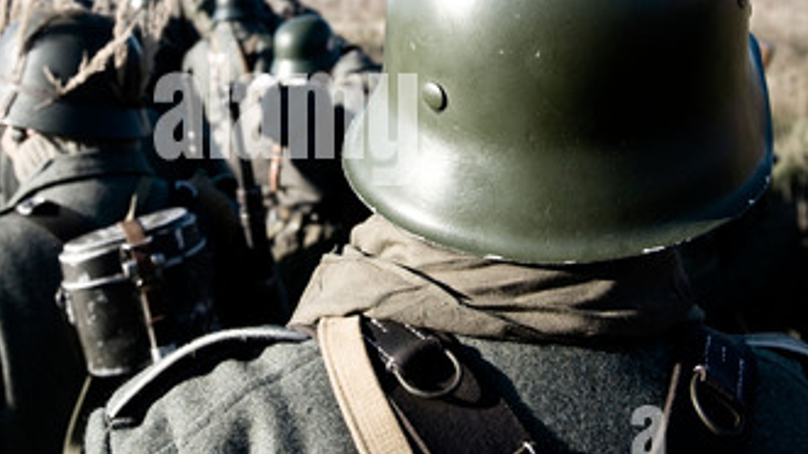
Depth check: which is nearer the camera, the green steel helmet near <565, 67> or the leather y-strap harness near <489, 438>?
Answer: Closer: the leather y-strap harness
